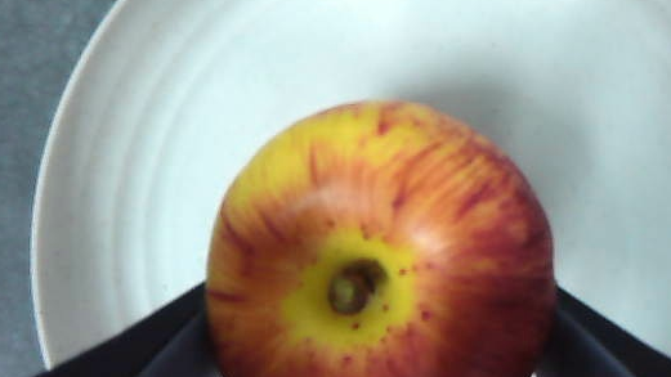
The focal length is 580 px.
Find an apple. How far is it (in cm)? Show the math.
Position in the image: (383, 286)
Endpoints: (207, 291), (553, 274)
Apparent span = √((553 - 207)² + (291 - 274)²) = 346 px
Actual span ≈ 6.0 cm
Distance = focal length × actual span / apparent span = 580 × 6.0 / 346 = 10.1 cm
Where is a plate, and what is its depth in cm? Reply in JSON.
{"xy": [542, 3], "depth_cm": 16.2}
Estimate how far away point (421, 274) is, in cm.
9.3
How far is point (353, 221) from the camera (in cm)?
9.4
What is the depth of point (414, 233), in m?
0.093
